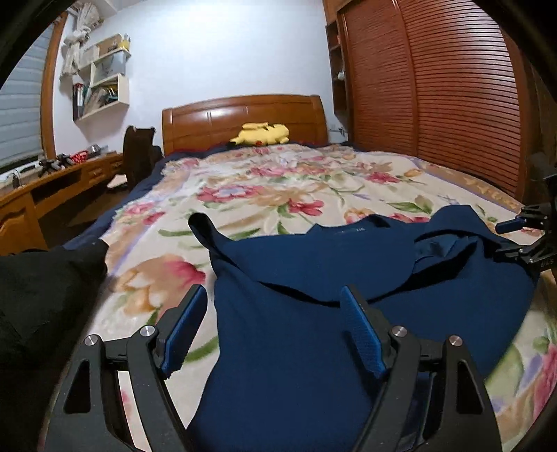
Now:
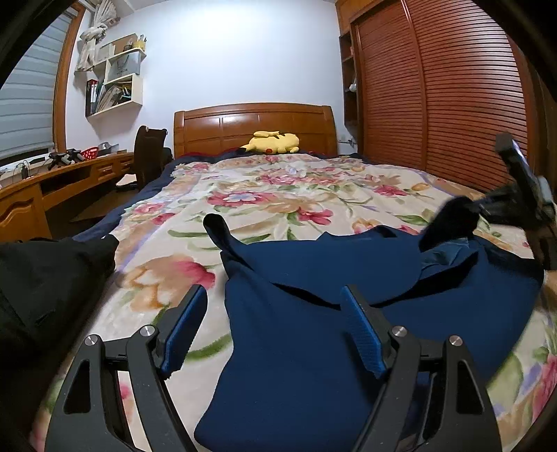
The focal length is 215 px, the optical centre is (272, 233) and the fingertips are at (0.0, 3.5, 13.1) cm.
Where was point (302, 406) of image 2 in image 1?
[294, 407]
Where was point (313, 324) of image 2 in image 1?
[303, 322]
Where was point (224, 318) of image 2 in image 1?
[214, 319]
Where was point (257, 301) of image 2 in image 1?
[247, 299]
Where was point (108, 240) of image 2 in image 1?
[98, 246]
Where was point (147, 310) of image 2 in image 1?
[140, 314]
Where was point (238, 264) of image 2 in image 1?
[225, 263]
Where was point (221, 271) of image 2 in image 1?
[210, 270]
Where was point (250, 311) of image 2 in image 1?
[238, 311]
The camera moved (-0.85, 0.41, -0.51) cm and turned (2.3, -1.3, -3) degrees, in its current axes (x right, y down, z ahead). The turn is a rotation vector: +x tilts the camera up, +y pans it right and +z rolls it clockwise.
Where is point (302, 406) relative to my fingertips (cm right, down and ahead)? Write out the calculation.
Same point in image 1: (294, 407)
Lens distortion: significant, but it mostly cancels in the depth
With the camera's turn undone = (294, 407) rotated by (-2.3, 1.3, 3) degrees = (290, 423)
Parallax in y = 423 - 406 = 17 px
Pixels from centre = 423 - 233 = 190 px
Depth = (focal length × move down - pixels from centre × move ahead) / parallax = (215 × 0.41 - 190 × (-0.51)) / 17 = (88.15 - (-96.9)) / 17 = 185.05 / 17 = 10.9 cm
Right of the camera ≈ 2.0 cm
Down from the camera ≈ 11.7 cm
Offset = (right, down, depth) - fingertips = (2.0, 11.7, 10.9) - (0.0, 3.5, 13.1) = (2.0, 8.2, -2.2) cm
Would the fingertips close on that exact spot? no
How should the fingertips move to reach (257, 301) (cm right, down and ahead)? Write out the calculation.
Same point in image 1: (247, 299)
Lens distortion: small
With the camera's turn undone = (247, 299) rotated by (-2.3, 1.3, 3) degrees = (248, 307)
Parallax in x = 248 - 257 = -9 px, too small to triangulate
Depth by eye ≈ 20.4 cm
Right of the camera = (x - centre x) × depth / focal length = (257 - 272) × 20.4 / 215 = -1.4 cm
Down from the camera = (y - centre y) × depth / focal length = (301 - 233) × 20.4 / 215 = 6.5 cm
Offset = (right, down, depth) - fingertips = (-1.4, 6.5, 20.4) - (0.0, 3.5, 13.1) = (-1.4, 3.0, 7.3) cm
Would the fingertips close on that exact spot? no
